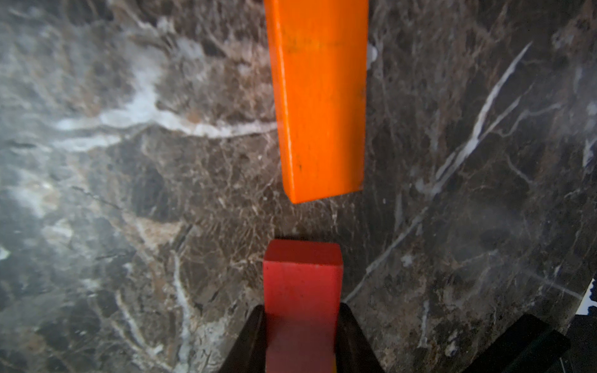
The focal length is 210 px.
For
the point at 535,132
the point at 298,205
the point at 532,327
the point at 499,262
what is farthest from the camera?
the point at 532,327

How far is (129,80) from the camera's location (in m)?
0.064

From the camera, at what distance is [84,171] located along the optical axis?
0.067 metres

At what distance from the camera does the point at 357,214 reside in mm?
103

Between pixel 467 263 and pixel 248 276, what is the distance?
14.2 centimetres

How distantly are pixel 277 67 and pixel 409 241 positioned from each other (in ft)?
0.350

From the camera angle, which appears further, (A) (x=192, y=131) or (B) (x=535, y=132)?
(B) (x=535, y=132)

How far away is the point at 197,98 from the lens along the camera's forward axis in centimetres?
7.1

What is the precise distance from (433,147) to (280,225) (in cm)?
8.2

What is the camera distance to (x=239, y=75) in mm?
72

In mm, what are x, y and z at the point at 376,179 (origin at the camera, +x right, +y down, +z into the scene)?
(37, -3, 100)

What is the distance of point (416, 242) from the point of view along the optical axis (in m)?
0.120

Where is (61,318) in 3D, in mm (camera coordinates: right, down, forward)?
(-89, 46, 77)

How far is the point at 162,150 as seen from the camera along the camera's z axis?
7.2 cm

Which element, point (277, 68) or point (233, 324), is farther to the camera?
point (233, 324)

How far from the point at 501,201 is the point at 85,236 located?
20.7cm

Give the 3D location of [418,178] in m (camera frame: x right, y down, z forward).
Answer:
(0.060, -0.003, 0.108)

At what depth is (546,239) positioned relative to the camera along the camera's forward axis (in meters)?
0.159

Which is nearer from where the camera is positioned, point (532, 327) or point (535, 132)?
point (535, 132)

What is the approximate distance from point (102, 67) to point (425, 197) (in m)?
0.139

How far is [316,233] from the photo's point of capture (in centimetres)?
9.9

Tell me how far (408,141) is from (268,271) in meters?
0.082

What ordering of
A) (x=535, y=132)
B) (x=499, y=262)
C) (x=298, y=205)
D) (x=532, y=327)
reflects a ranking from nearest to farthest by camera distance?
(x=298, y=205)
(x=535, y=132)
(x=499, y=262)
(x=532, y=327)
